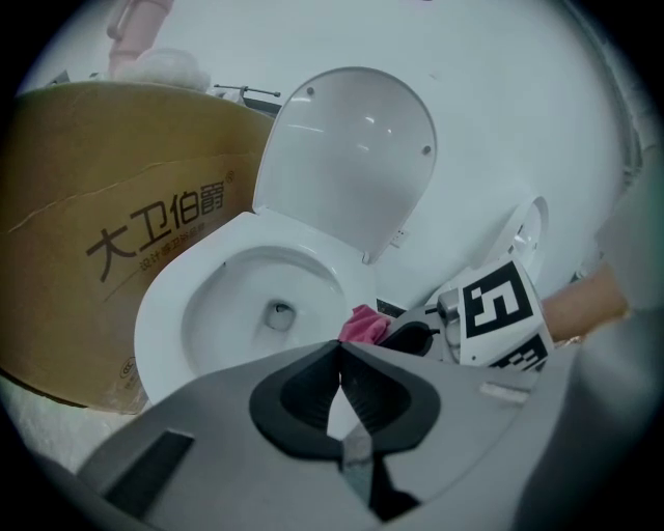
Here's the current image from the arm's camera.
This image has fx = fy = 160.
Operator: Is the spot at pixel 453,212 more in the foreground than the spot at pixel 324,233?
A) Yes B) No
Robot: B
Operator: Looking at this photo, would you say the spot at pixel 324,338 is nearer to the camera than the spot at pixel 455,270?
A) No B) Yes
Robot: B
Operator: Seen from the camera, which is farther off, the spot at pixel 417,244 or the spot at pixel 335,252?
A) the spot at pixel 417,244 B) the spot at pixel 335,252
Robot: A
